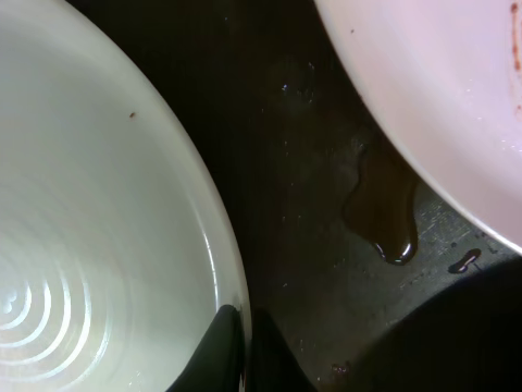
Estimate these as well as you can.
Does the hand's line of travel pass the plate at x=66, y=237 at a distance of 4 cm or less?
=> no
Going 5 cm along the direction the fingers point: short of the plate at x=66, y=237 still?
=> no
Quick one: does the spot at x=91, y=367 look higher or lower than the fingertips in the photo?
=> lower
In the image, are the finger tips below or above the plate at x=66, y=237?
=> below
